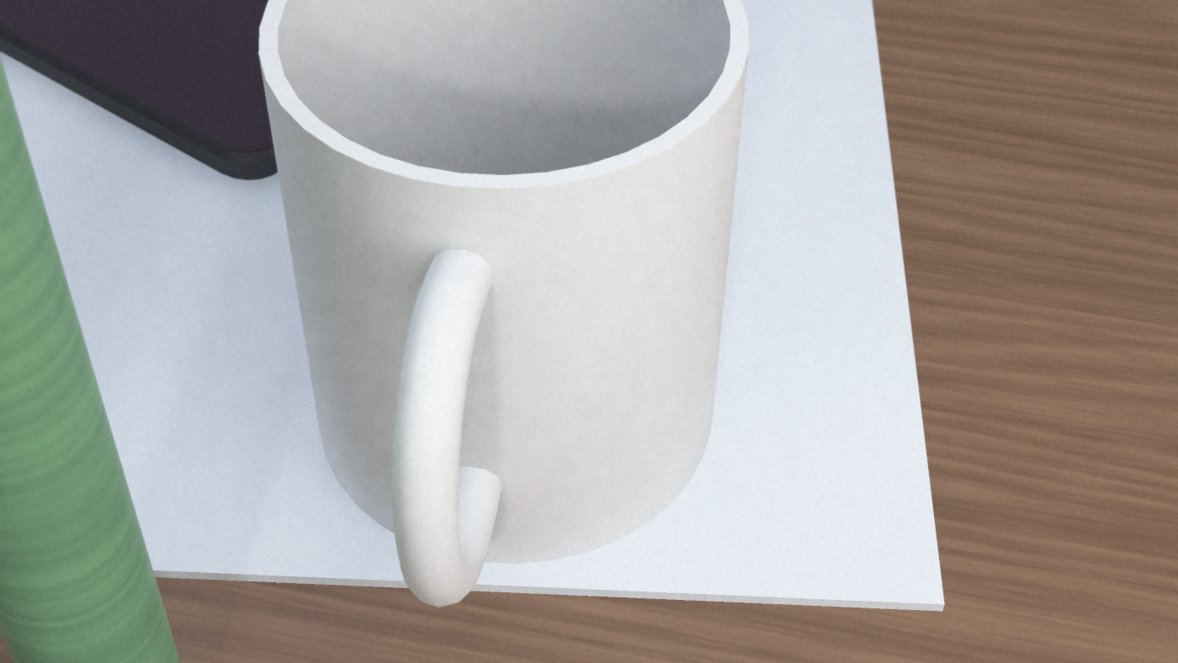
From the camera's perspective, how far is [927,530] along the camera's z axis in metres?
0.323

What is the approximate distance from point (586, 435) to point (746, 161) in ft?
0.405

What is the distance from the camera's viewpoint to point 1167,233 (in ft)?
1.261

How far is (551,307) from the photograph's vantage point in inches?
10.56

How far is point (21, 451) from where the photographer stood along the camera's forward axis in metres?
0.220

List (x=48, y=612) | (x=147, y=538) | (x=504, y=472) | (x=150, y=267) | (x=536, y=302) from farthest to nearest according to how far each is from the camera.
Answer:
(x=150, y=267)
(x=147, y=538)
(x=504, y=472)
(x=536, y=302)
(x=48, y=612)

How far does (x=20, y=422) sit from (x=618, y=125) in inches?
5.83

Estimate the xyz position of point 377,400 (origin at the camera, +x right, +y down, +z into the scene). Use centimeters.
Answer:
(-3.7, 1.2, 29.4)

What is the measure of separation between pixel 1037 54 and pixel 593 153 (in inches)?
5.84

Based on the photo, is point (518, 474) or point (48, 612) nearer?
point (48, 612)

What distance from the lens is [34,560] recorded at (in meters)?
0.236

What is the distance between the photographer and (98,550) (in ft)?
0.791

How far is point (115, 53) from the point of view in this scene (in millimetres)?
408

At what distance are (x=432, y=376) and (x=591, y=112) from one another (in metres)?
0.104

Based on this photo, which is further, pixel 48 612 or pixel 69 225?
pixel 69 225

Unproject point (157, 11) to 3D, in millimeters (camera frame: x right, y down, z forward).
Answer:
(-107, -79, 420)

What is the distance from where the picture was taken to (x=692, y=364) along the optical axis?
303 mm
